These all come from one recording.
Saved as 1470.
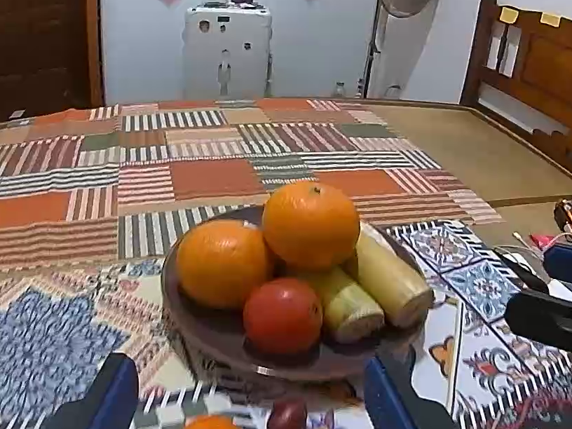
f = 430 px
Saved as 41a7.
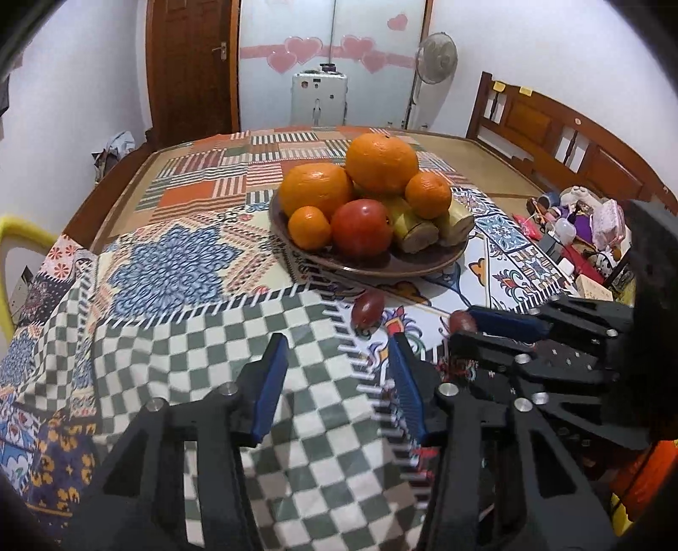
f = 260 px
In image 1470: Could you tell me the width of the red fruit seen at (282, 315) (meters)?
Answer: roughly 0.048 m
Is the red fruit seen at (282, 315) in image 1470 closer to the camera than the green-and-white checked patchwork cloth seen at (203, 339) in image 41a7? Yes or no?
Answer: no
